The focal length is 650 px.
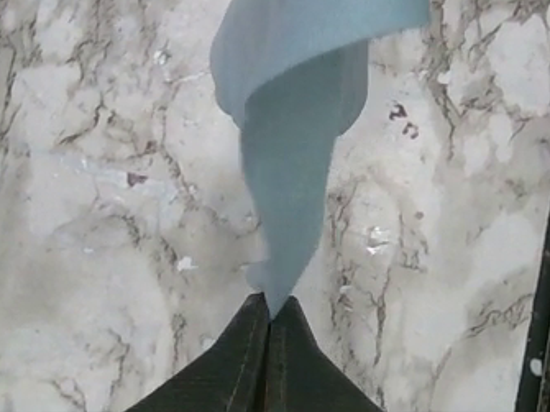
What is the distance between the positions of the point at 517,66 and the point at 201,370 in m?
0.307

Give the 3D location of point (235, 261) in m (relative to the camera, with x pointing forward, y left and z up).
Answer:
(0.305, 0.018, -0.027)

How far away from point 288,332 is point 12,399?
8.20 inches

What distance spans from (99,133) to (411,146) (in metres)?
0.154

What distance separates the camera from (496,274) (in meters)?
0.324

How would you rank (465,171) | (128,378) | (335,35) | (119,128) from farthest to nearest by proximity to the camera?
(465,171), (119,128), (128,378), (335,35)

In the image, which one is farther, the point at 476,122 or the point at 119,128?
the point at 476,122

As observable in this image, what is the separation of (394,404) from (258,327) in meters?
0.206

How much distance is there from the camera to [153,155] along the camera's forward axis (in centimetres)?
30.8

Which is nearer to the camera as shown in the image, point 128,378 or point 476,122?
point 128,378

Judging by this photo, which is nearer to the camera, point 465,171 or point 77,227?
point 77,227

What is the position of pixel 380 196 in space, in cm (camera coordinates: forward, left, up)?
(32.2, -5.3, 0.5)

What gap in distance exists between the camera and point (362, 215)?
319 millimetres

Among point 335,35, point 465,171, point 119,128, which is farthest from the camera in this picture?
point 465,171

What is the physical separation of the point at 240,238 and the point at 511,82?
17.1 cm

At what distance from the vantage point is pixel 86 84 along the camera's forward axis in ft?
1.016

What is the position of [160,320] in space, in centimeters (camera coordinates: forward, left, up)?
(29.4, 5.2, -5.3)

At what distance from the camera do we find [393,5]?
9.3 centimetres

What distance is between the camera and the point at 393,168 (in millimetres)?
326

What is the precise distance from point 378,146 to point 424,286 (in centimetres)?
7.4

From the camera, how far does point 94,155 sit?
304 mm

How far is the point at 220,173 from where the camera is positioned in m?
0.312

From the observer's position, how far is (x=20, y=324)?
0.285 meters
